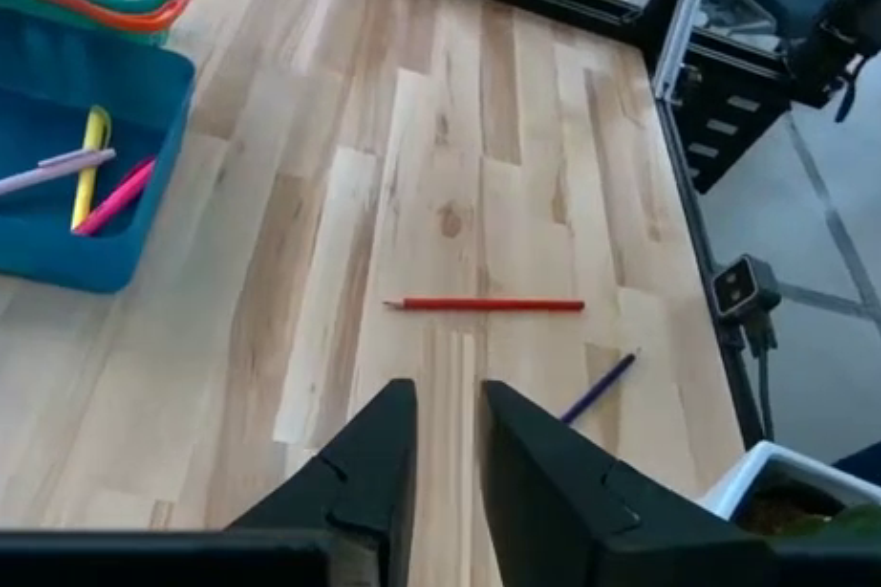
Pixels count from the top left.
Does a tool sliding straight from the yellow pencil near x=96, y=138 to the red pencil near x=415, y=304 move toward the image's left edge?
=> No
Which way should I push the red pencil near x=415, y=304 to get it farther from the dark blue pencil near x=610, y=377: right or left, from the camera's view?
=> Left
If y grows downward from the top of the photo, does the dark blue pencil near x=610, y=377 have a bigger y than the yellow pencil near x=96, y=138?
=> Yes
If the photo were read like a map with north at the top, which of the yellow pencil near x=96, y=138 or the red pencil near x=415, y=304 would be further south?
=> The red pencil
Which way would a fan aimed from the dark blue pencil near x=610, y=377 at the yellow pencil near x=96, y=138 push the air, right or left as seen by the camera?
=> Left
